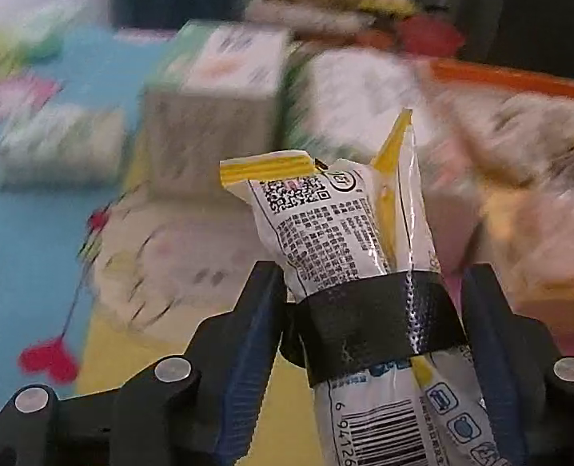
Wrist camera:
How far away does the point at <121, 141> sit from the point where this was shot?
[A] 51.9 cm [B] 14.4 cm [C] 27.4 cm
[C] 27.4 cm
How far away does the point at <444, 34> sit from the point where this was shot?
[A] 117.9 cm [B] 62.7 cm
[A] 117.9 cm
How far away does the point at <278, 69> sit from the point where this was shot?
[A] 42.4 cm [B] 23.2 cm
[B] 23.2 cm
